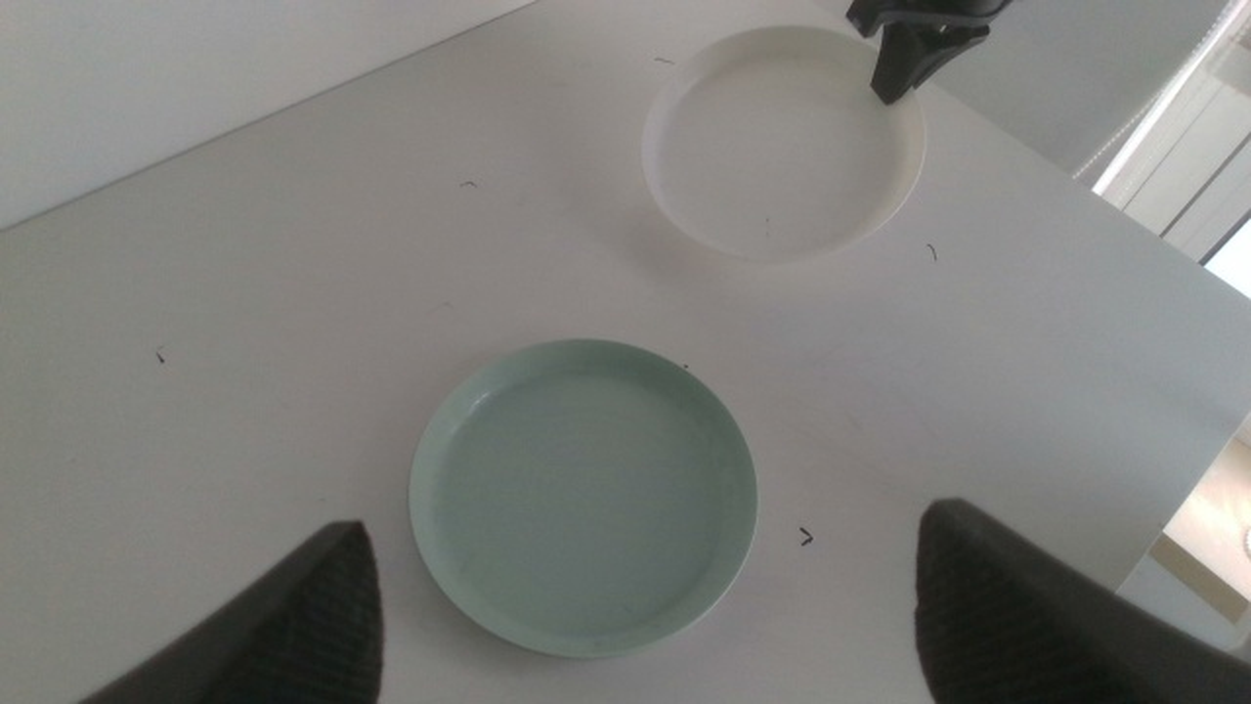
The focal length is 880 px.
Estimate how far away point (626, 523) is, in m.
0.506
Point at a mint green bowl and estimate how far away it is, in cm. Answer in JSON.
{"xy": [583, 493], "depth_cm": 51.6}
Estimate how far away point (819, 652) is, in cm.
47.6
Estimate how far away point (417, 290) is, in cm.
60.7
